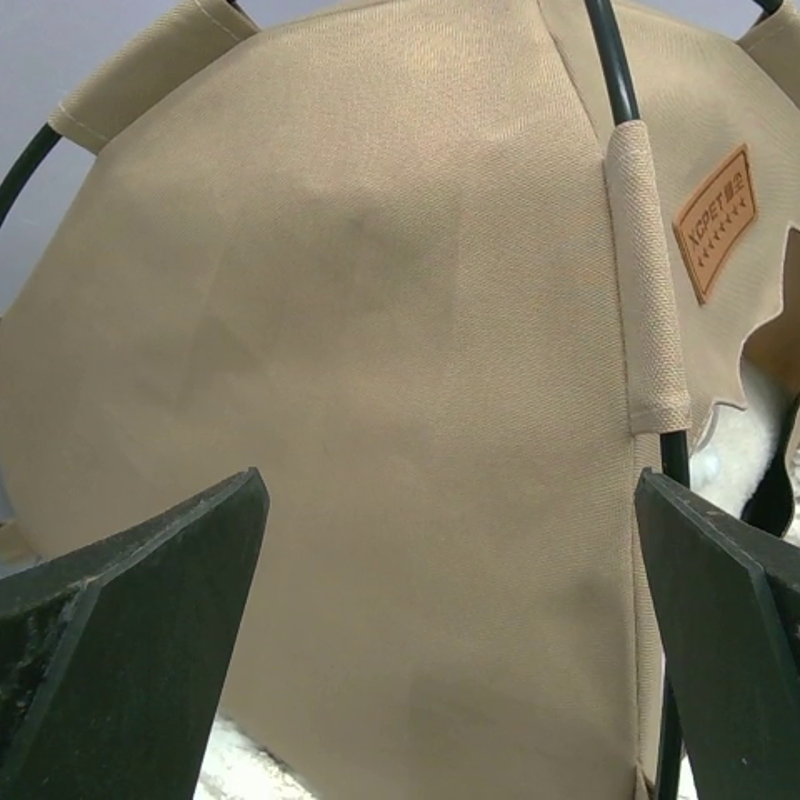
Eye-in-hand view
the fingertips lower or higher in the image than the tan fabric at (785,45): lower
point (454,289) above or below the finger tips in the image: above
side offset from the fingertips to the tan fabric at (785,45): right: 125 mm
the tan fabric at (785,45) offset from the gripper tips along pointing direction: 184 mm
